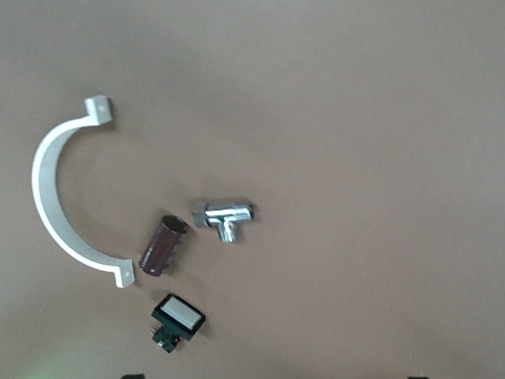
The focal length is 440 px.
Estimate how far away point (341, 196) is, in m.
0.423
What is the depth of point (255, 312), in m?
0.479
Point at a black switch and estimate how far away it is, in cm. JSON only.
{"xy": [178, 321], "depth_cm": 46.9}
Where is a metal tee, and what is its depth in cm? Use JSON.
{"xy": [224, 216], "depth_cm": 43.4}
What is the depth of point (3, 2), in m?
0.429
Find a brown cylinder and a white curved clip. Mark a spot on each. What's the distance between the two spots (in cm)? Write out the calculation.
Brown cylinder: pixel (163, 244), depth ≈ 45.1 cm
White curved clip: pixel (56, 200), depth ≈ 48.3 cm
Offset across the image ≈ 13.7 cm
Depth offset = 48.3 - 45.1 = 3.2 cm
Total distance = √(offset across the image² + depth offset²) = √(13.7² + 3.2²) = 14.1 cm
